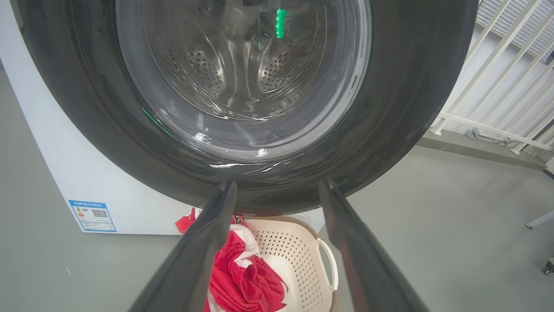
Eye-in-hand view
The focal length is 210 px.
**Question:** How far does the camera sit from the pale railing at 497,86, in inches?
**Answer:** 57.4 in

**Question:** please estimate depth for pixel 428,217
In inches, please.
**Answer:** 37.5 in

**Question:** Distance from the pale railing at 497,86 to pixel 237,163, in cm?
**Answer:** 207.5 cm

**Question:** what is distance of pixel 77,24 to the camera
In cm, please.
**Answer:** 22.6 cm

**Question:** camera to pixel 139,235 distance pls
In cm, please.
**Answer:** 54.9 cm

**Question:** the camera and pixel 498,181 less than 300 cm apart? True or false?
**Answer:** true

